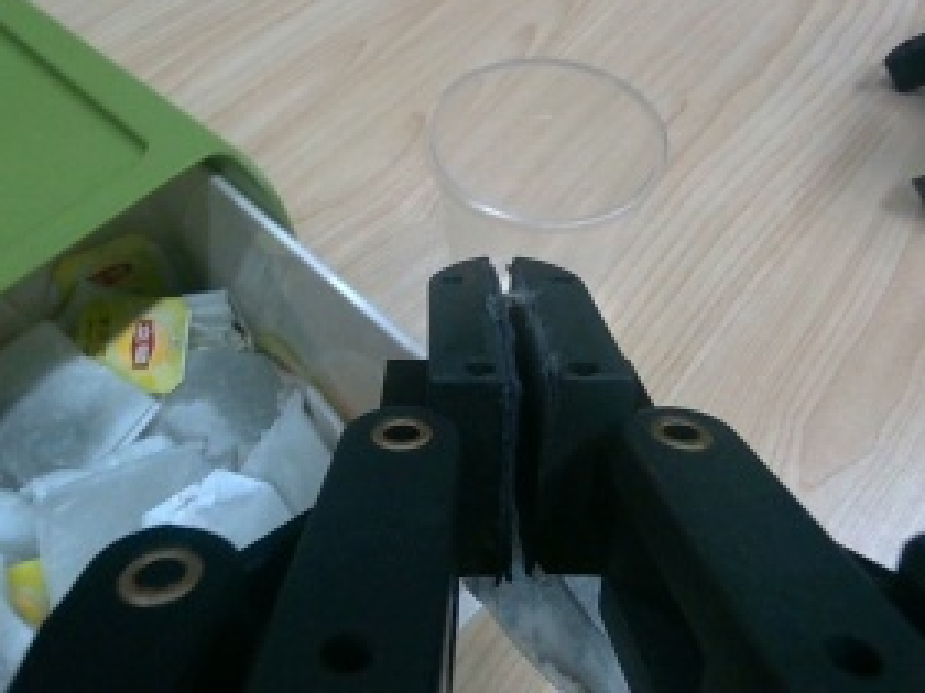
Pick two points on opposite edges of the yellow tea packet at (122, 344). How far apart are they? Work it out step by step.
True size ≈ 2.9 cm
Edge pixels: (80, 344), (186, 344)
Size in pixels = 186 - 80 = 106 px
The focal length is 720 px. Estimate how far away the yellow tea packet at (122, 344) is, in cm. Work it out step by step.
Depth = focal length × true size / size in pixels = 720 × 2.9 / 106 = 19.7 cm
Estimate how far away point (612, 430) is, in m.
0.08
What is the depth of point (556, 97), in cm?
23.4
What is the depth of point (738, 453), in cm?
7.0
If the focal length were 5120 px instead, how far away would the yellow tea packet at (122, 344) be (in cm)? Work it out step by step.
Depth = focal length × true size / size in pixels = 5120 × 2.9 / 106 = 140.1 cm
